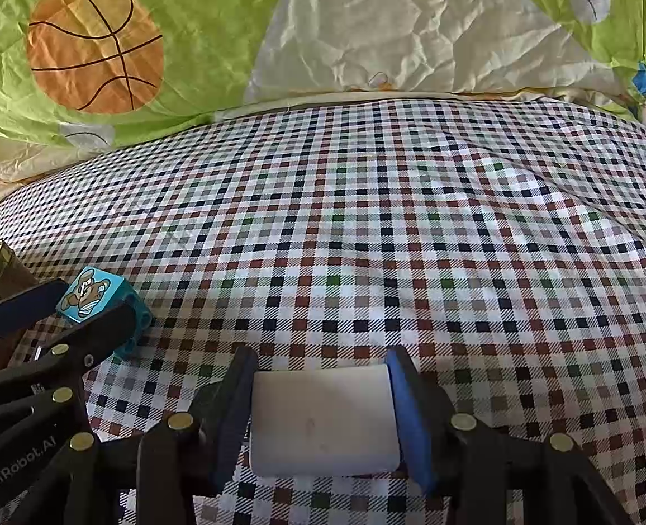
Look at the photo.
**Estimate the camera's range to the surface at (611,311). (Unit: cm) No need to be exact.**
About 13 centimetres

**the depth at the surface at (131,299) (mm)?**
About 147 millimetres

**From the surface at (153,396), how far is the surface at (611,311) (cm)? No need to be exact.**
About 23 centimetres

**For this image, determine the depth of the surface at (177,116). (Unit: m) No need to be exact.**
About 0.30 metres

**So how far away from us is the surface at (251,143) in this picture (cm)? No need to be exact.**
About 28 centimetres

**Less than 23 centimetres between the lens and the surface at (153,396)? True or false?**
True

